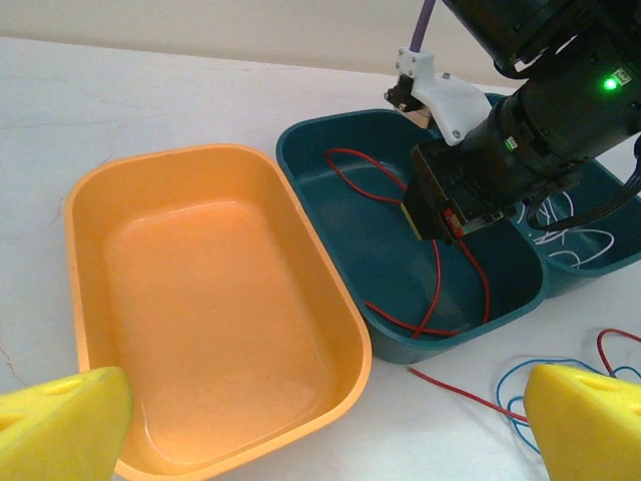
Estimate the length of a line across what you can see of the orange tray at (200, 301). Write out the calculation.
Real size ≈ 16.2 cm
Edges: (77, 350), (328, 258)
Size in pixels = sqrt((328 - 77)^2 + (350 - 258)^2) = 267 px
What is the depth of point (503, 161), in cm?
23.1
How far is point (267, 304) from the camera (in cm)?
32.1
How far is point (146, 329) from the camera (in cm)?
29.3
